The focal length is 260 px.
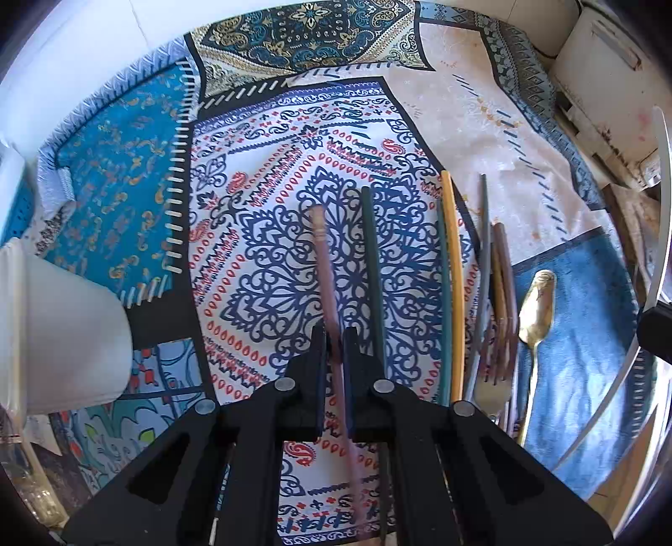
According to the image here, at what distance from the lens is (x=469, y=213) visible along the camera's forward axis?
0.477ft

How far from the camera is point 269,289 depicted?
0.133 m

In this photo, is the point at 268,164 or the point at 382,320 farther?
the point at 268,164

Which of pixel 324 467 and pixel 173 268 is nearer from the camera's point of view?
pixel 324 467

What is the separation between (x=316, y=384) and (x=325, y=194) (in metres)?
0.108

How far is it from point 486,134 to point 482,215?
91mm

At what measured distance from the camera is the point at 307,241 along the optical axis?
0.140m

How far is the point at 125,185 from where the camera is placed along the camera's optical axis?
0.495 feet

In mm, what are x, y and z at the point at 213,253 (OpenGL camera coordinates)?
(-70, 10, -135)

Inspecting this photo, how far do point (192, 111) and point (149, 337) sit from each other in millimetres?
188

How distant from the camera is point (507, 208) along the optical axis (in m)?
0.151

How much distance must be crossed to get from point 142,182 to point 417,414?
225 millimetres

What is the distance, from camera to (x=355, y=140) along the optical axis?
161 mm

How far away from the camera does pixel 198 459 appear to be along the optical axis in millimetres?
43

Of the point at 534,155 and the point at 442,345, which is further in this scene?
the point at 534,155

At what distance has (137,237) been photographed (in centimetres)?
13.8

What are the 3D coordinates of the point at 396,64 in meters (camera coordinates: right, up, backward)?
(0.058, 0.198, -0.185)
